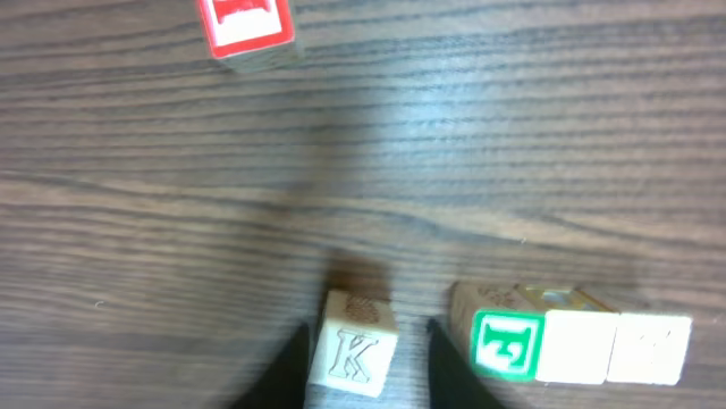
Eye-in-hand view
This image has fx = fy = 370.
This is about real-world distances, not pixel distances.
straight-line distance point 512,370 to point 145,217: 17.1 centimeters.
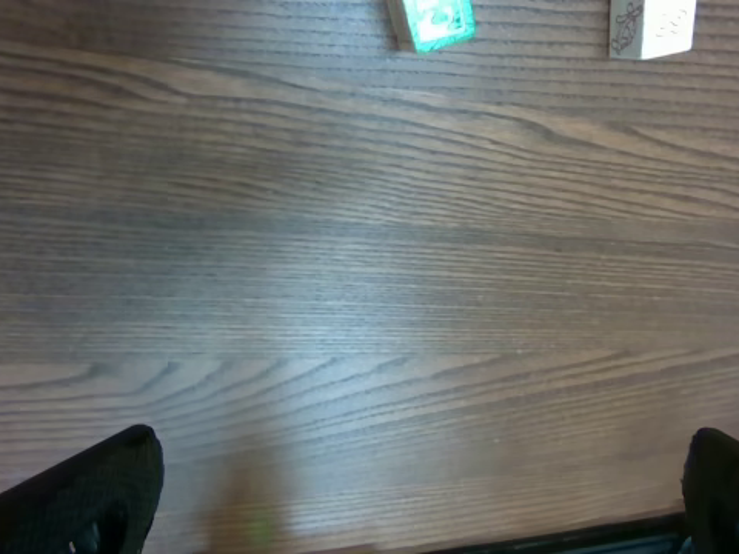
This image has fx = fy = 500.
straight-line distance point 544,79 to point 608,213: 10.1 centimeters.
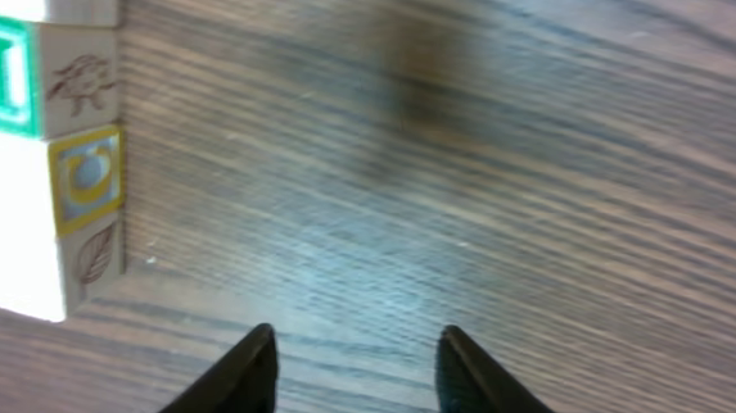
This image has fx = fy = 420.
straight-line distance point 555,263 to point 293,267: 8.4 centimeters.
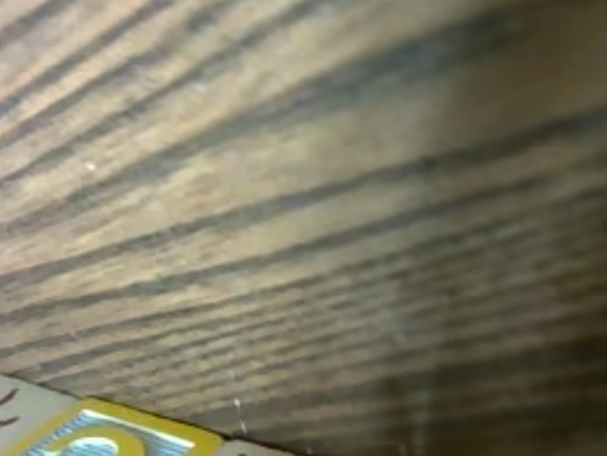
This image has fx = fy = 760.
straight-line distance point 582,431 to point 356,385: 2.8 centimeters.
